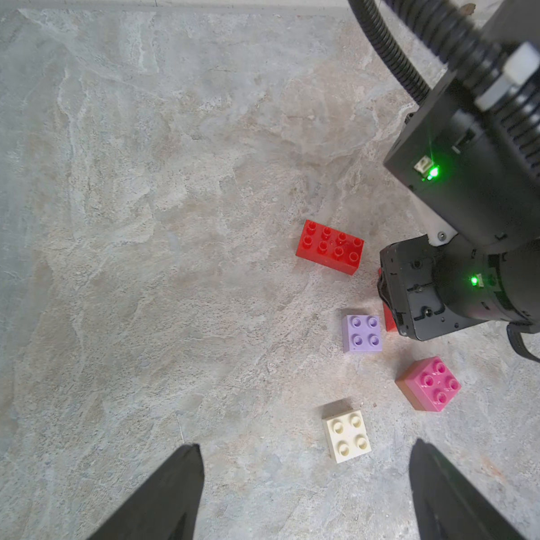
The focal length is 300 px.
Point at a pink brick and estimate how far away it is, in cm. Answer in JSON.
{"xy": [433, 384], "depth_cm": 24.8}
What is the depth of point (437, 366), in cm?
25.7
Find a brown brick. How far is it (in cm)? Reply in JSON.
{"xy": [407, 392], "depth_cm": 27.1}
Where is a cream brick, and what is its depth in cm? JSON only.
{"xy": [348, 435], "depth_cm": 24.7}
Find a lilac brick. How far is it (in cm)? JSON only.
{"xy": [361, 333], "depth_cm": 27.1}
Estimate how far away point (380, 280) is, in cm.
27.8
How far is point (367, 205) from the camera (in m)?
0.333
